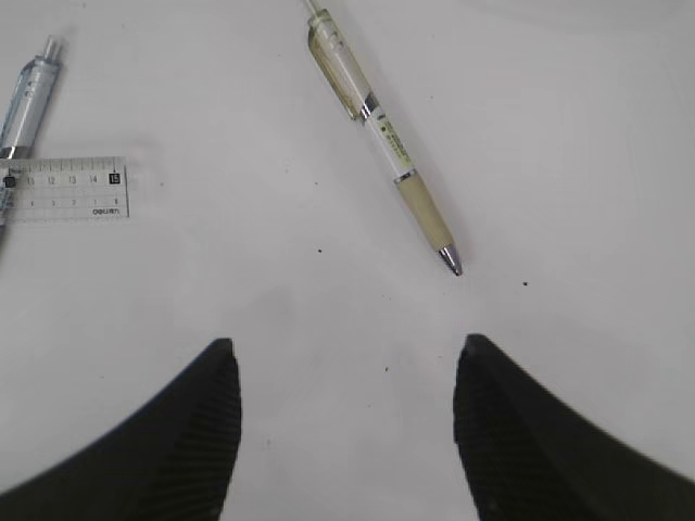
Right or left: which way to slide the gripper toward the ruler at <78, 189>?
Left, that's it.

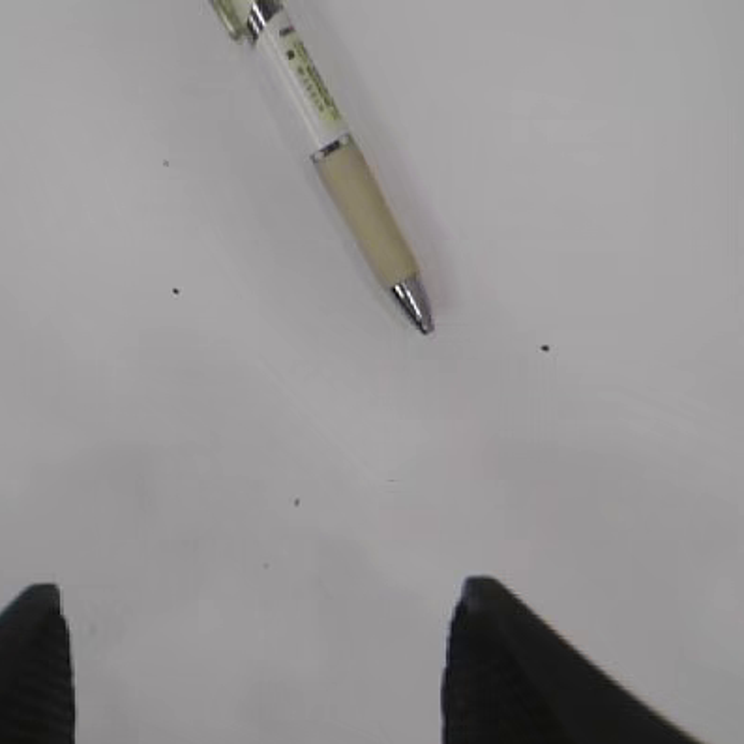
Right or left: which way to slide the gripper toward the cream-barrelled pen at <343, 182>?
Right, that's it.

